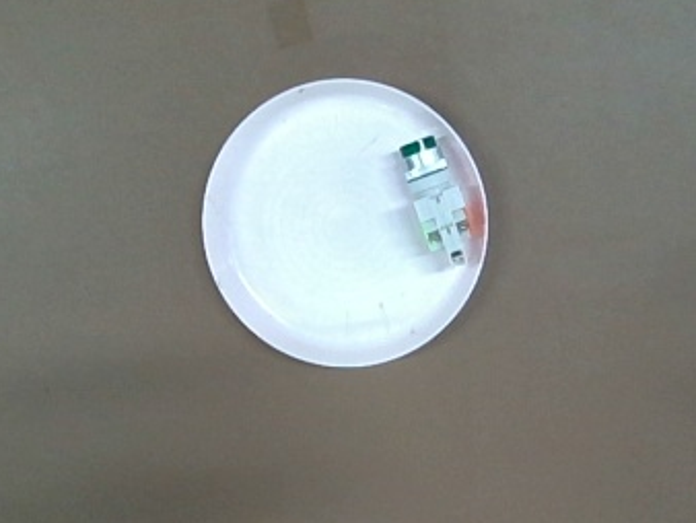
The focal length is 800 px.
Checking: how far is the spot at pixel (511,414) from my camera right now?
542 millimeters
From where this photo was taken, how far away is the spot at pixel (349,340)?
539 millimeters
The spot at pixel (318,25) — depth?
526 millimeters
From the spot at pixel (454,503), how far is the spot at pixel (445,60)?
300 millimeters
